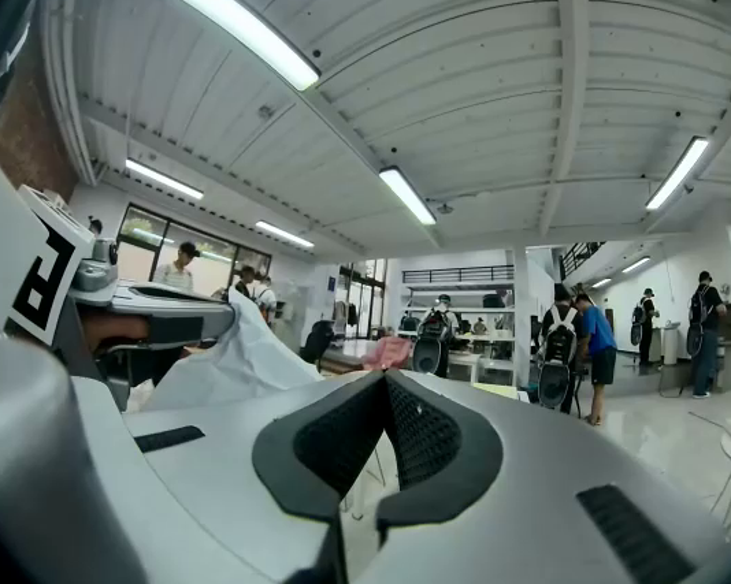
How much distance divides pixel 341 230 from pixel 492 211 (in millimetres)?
2805

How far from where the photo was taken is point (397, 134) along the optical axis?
5.339 feet

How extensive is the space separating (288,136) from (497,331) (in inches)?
144.34

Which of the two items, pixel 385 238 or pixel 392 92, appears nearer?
pixel 392 92

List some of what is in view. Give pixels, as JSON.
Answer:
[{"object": "paper", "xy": [232, 357]}]

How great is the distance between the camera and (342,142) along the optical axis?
1558mm

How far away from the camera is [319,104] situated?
49.90 inches

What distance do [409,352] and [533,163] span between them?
126.19 inches

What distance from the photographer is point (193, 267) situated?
3.967m

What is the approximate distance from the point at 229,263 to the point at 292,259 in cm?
160.4

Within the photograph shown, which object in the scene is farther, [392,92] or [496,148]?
[496,148]

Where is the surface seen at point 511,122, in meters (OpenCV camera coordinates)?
(1.235, -1.448, 1.179)

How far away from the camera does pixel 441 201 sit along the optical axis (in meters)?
2.587

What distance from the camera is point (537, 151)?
136.8 cm

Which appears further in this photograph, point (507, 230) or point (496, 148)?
point (507, 230)

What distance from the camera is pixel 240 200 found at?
321.0 cm

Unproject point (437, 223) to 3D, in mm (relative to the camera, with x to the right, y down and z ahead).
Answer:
(1231, -1172, 3296)

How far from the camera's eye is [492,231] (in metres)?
3.247
